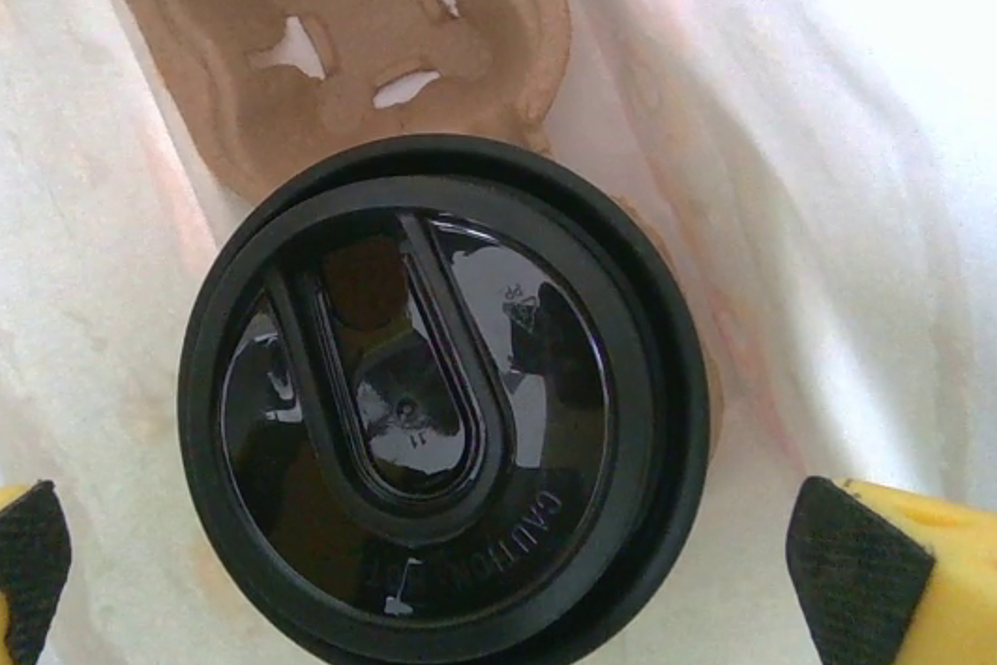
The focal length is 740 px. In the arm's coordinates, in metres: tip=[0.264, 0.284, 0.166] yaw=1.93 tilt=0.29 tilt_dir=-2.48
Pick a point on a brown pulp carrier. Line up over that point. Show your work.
Brown pulp carrier: at (351, 0)
Spot straight below the gripper: (466, 270)
Error right in the picture ~ -0.034 m
Error up in the picture ~ 0.084 m
Picture right, in the arm's axes = (cos(yaw), sin(yaw)) = (cos(1.93), sin(1.93)) = (-0.352, 0.936)
Picture up, in the arm's axes = (-sin(yaw), cos(yaw)) = (-0.936, -0.352)
Move = error right * picture right + error up * picture up = -0.034 * (-0.352, 0.936) + 0.084 * (-0.936, -0.352) = (-0.067, -0.061) m
Goal = tip + move = (0.264, 0.284) + (-0.067, -0.061) = (0.197, 0.223) m
Length of the move = sqrt((-0.067)**2 + (-0.061)**2) = 0.091 m
Lined up before moving (within 0.02 m)? 0.091 >= 0.02, so no
